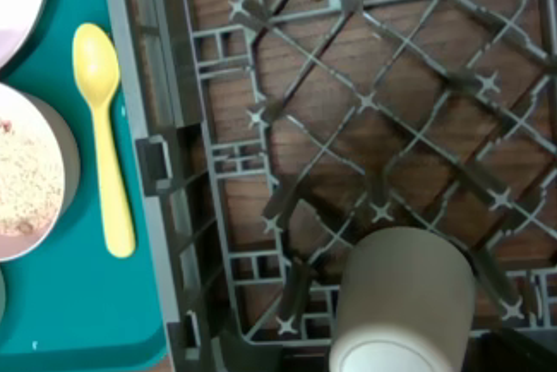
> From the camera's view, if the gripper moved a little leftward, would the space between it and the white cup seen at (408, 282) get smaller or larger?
Larger
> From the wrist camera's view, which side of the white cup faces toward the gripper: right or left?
Left
